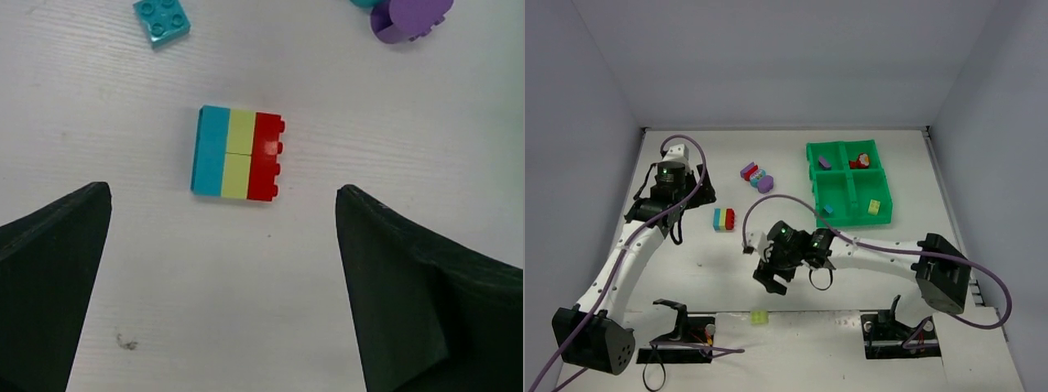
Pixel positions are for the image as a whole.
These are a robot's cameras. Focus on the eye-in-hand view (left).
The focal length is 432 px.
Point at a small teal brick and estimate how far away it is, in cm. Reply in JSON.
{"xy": [161, 16], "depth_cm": 31.0}
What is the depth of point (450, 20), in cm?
37.6
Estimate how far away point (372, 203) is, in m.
0.121
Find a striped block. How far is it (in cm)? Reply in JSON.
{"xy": [237, 155], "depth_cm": 30.6}
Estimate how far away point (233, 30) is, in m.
0.338
